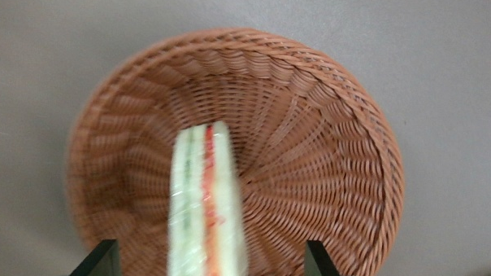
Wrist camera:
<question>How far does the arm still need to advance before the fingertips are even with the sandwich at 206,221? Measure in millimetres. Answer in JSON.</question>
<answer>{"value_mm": 72}</answer>
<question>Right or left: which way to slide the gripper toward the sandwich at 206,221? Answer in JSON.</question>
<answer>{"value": "left"}</answer>
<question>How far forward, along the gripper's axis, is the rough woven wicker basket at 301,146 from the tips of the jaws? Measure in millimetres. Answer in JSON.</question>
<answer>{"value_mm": 138}</answer>
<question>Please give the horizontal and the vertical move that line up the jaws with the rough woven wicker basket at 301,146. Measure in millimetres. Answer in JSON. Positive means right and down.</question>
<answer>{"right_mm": 72, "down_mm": -27}</answer>
